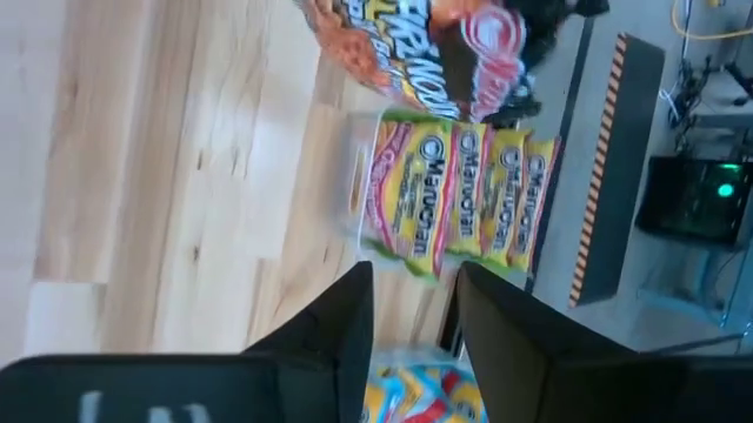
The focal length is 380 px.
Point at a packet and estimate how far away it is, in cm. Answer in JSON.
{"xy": [539, 150], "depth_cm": 36.2}
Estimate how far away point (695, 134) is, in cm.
240.0
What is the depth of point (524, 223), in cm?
36.3
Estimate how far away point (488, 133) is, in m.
0.333
